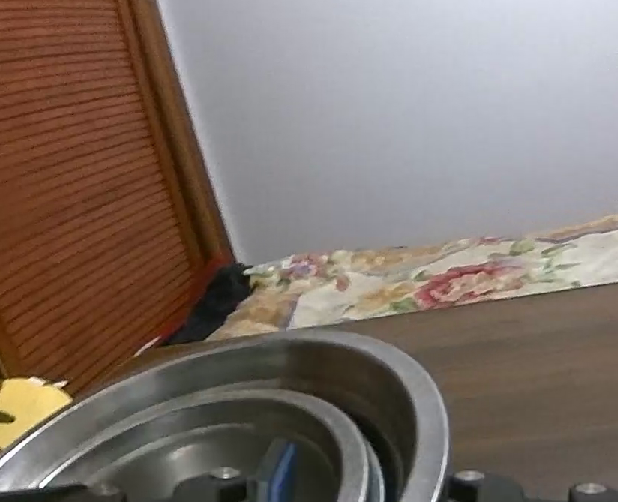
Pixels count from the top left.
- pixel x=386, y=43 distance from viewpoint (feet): 7
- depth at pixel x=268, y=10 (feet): 7
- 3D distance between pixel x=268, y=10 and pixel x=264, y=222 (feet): 3
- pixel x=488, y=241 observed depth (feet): 5
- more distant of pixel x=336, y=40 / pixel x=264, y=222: pixel x=264, y=222
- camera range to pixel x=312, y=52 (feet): 7
